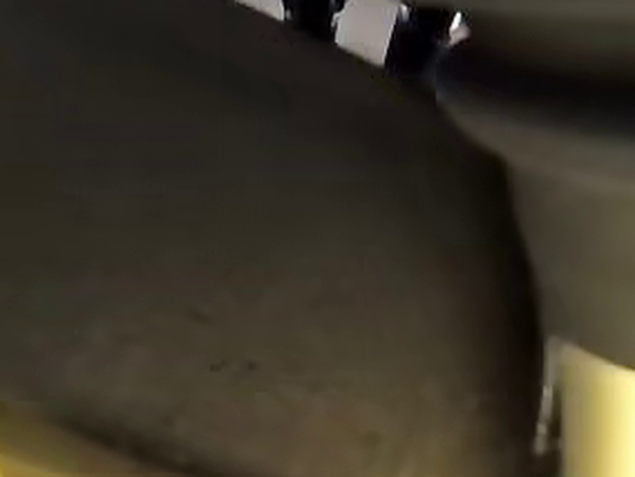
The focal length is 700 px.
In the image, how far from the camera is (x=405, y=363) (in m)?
0.088

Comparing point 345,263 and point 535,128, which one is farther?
point 345,263

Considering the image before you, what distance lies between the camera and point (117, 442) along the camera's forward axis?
0.089 m

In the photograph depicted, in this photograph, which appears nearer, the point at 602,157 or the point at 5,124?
the point at 602,157

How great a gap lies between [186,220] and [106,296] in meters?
0.015

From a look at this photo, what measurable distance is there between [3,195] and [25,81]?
15 millimetres

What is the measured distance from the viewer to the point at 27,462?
0.336 feet

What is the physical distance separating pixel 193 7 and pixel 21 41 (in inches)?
0.81

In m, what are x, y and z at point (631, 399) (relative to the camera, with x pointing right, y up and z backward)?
(0.031, -0.016, -0.075)

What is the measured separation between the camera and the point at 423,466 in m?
0.090

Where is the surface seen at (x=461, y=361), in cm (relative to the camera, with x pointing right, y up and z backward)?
(1.7, -1.5, -8.7)

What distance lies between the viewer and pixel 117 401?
8.8 cm

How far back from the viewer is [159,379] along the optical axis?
0.089 metres

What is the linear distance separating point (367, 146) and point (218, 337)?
0.030 metres

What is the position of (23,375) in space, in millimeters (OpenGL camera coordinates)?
(-38, -18, -87)

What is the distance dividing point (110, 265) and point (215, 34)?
31mm

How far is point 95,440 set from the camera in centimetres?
9.0

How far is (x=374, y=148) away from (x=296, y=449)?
4.0 cm

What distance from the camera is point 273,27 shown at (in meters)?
0.079

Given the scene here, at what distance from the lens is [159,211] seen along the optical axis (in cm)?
8.4
